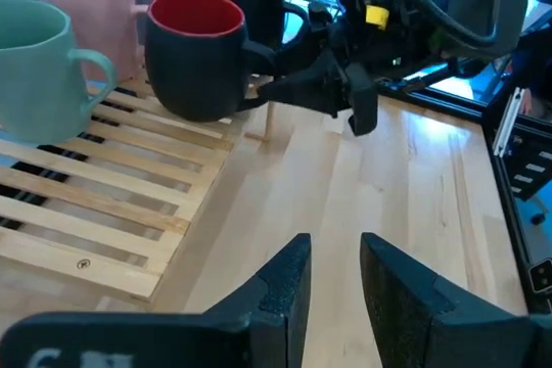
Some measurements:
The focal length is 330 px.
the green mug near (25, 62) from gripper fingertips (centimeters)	27.7
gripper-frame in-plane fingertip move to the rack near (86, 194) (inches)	left: 7.7 / down: 1.8
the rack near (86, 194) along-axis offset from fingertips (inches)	6.5
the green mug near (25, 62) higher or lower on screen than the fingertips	higher
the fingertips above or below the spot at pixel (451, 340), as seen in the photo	above
